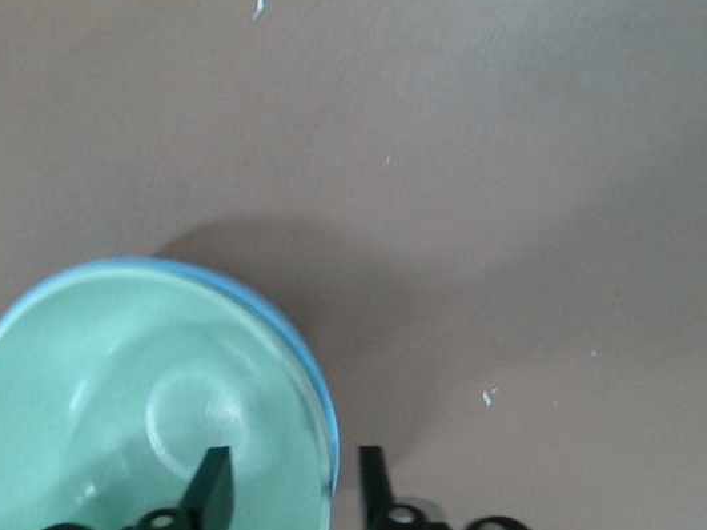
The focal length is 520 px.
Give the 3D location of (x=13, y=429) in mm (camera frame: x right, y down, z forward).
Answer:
(-119, 57, 171)

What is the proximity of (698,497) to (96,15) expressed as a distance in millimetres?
316

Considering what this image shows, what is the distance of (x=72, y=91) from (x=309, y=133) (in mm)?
96

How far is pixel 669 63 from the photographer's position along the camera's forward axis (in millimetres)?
194

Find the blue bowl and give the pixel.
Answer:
(285, 321)

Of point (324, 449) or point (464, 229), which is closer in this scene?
point (324, 449)

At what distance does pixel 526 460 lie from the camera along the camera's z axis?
0.222 metres

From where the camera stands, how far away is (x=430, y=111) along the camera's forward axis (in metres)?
0.199

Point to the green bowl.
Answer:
[127, 404]

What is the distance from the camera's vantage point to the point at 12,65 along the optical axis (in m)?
0.200

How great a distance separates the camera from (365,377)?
21.7 centimetres

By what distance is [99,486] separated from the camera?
193 millimetres

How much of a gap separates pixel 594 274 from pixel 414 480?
115 mm

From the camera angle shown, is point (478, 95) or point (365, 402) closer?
point (478, 95)

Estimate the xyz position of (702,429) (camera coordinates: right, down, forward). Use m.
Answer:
(0.145, 0.069, 0.217)

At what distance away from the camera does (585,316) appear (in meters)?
0.211

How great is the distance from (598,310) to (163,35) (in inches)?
7.97

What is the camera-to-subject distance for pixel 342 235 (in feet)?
0.682
